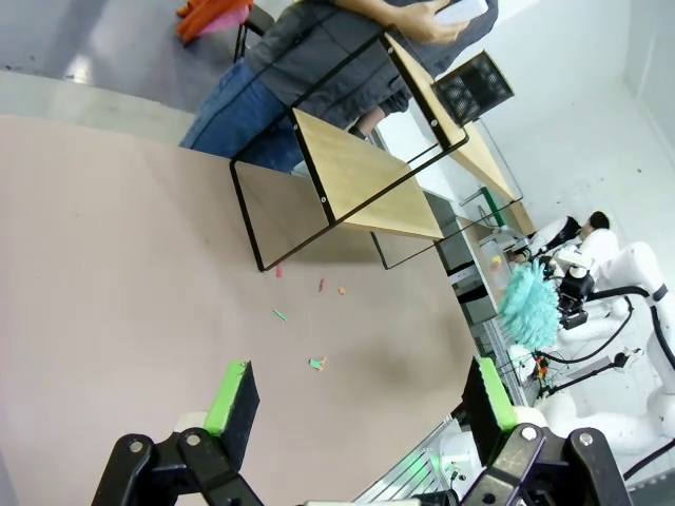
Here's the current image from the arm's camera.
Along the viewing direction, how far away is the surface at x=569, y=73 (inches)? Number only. 95.7
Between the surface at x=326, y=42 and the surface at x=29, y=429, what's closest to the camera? surface at x=29, y=429
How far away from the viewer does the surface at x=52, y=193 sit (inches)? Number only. 14.1
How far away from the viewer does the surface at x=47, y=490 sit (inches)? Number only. 9.0
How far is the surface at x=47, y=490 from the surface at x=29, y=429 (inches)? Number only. 2.4
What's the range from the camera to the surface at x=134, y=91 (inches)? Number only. 61.9
